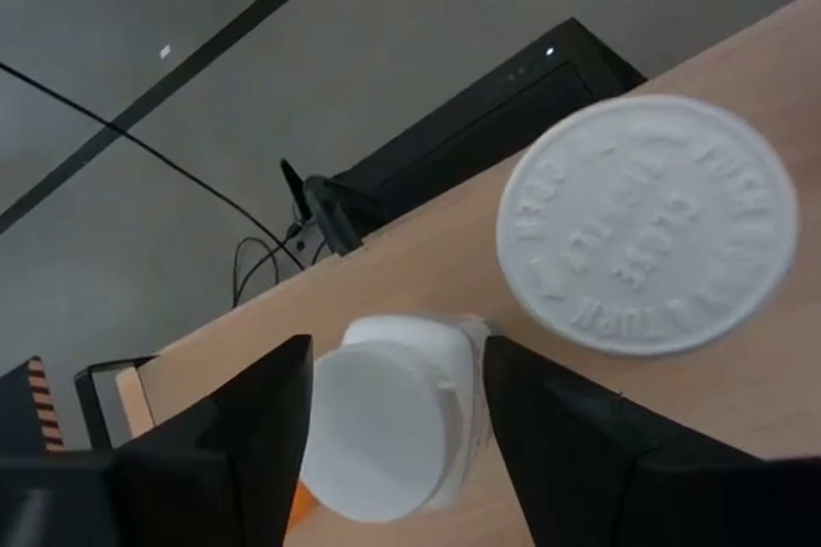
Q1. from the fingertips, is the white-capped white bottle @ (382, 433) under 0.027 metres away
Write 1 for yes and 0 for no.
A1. 1

